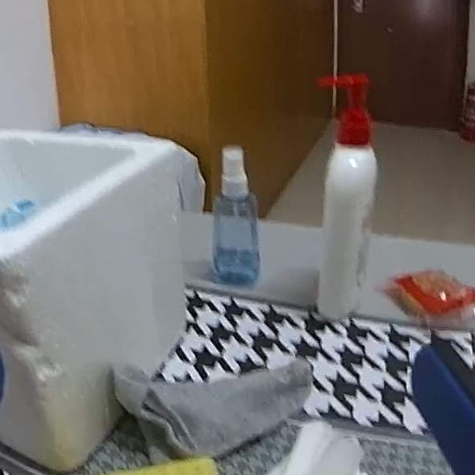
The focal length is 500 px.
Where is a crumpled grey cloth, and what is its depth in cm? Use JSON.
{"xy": [214, 410], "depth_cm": 29.9}
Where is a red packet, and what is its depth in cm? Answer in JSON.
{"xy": [436, 293], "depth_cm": 38.8}
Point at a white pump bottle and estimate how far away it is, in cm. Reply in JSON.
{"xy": [347, 217], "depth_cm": 36.6}
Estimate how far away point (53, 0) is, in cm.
155.7
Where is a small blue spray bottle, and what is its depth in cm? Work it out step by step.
Pixel: (235, 225)
Opposite edges: (235, 146), (235, 286)
Span in the image = 286 − 146 = 140 px
Actual span ≈ 13.3 cm
Distance from the camera = focal length × actual span ÷ span in the image = 500 × 13.3 ÷ 140 = 47.5 cm
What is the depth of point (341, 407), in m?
0.313
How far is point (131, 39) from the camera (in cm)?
151.2
